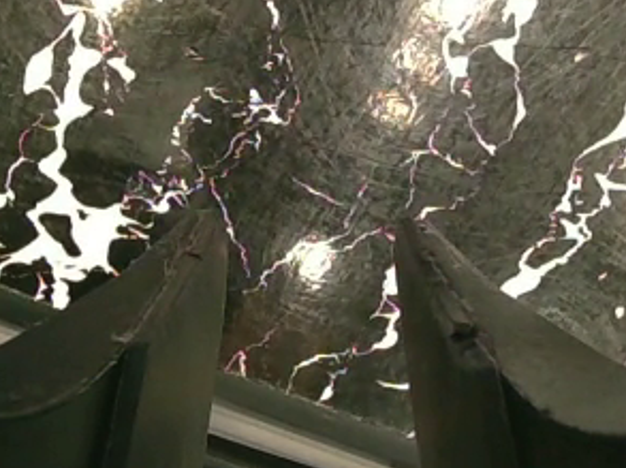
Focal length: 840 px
| the point at (x=490, y=270) distance to camera | 242 millimeters |
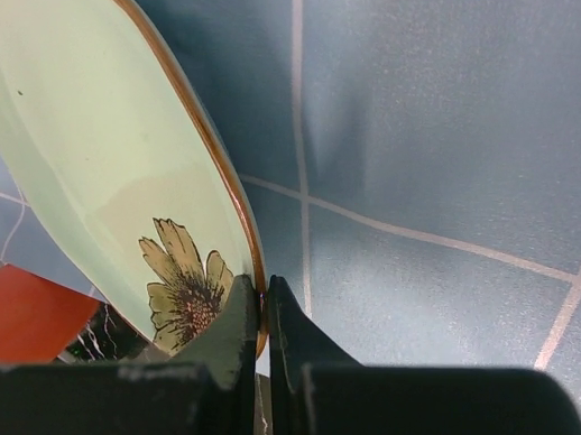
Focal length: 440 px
| the point at (x=420, y=130) distance to camera | 116 millimeters |
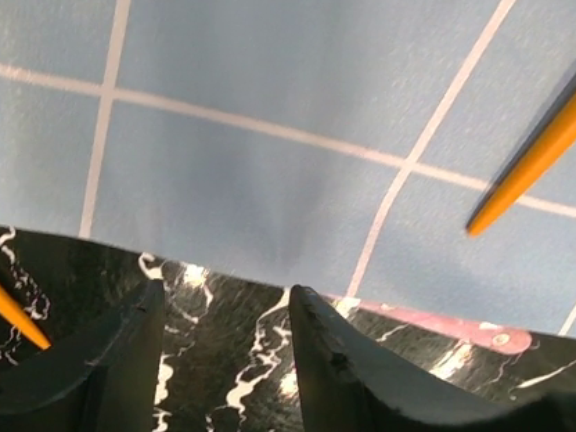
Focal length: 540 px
| the point at (x=565, y=28) distance to camera | 133 millimeters |
